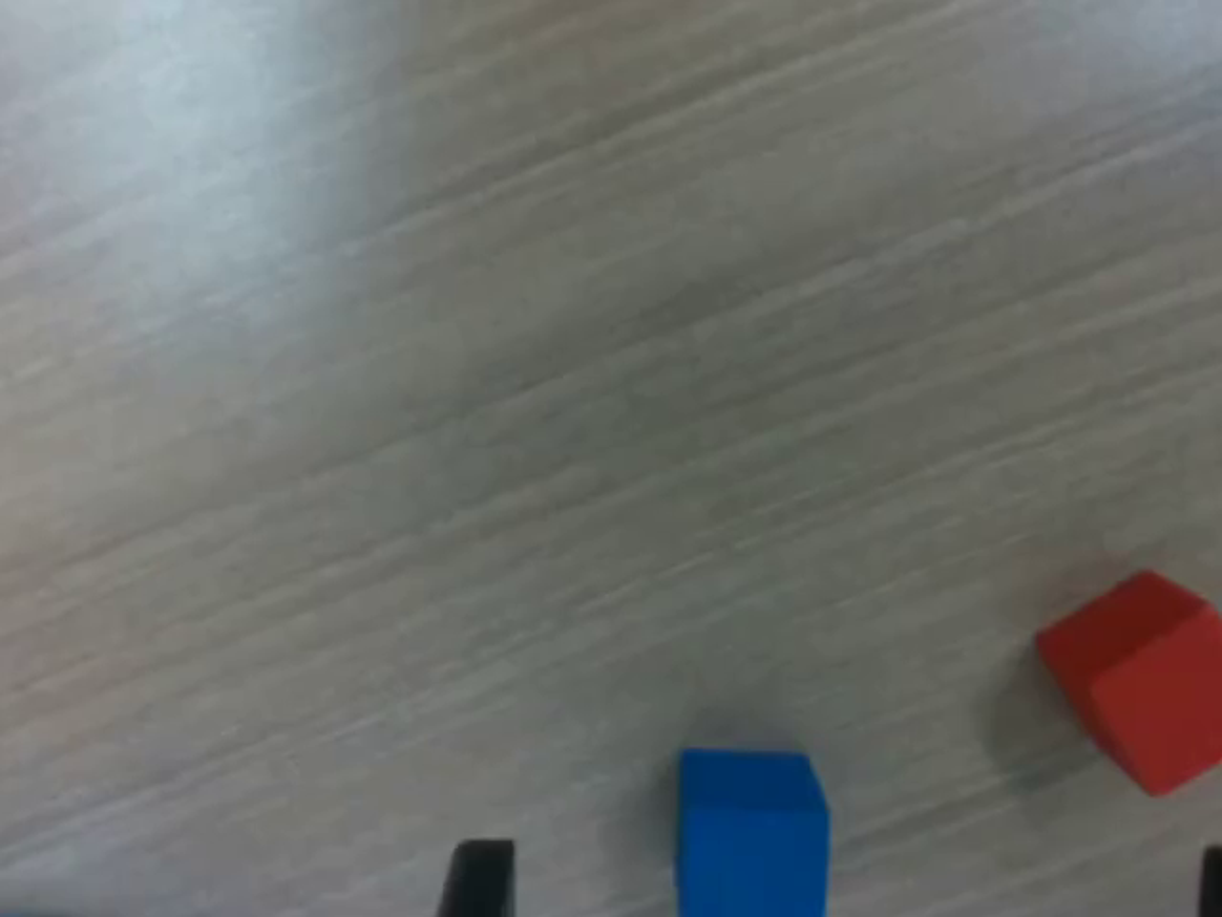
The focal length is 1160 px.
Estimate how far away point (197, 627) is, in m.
0.224
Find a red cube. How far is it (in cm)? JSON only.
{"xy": [1135, 658], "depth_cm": 20.0}
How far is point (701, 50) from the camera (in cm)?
20.9
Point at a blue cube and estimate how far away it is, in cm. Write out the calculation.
Location: (753, 807)
Opposite edges: (680, 832), (829, 832)
Apparent size = 829 - 680 = 149 px
Actual size ~ 2.6 cm
Distance = focal length * actual size / apparent size = 1160 * 2.6 / 149 = 20.2 cm
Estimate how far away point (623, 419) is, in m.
0.218
